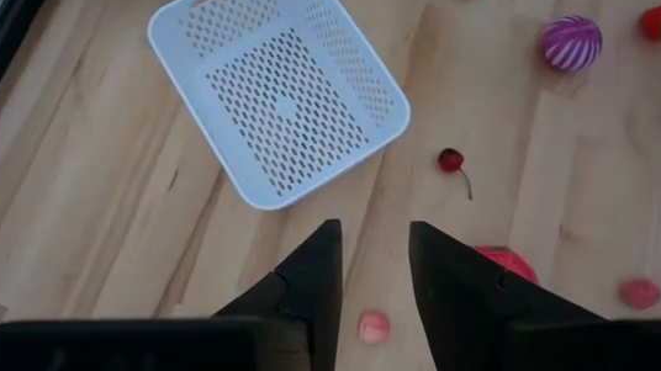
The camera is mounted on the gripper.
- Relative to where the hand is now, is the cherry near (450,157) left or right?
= right
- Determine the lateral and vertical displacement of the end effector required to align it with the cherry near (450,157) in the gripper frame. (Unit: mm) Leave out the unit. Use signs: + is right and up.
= 94, -58
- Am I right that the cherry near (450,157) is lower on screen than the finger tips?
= no
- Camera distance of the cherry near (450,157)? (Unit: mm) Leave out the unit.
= 378
